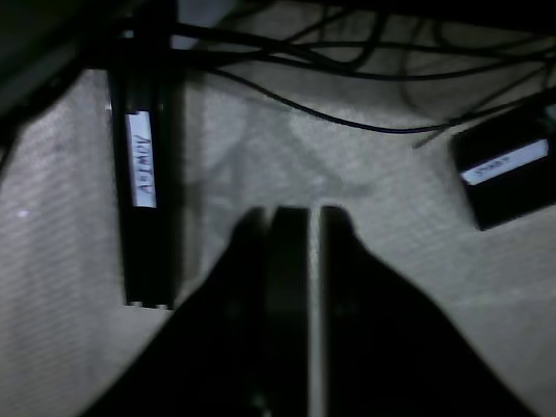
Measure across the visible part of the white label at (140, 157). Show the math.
Real size ≈ 8.9 cm
Edges: (137, 112), (145, 207)
Apparent size = sqrt((145 - 137)^2 + (207 - 112)^2) = 95 px
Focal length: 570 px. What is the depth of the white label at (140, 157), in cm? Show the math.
Distance from the camera = focal length * real size / apparent size = 570 * 8.9 / 95 = 53.4 cm
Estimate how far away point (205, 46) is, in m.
0.503
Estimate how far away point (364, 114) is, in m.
0.547
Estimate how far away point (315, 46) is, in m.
0.510
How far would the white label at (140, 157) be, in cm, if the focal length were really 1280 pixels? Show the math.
Distance from the camera = focal length * real size / apparent size = 1280 * 8.9 / 95 = 119.9 cm
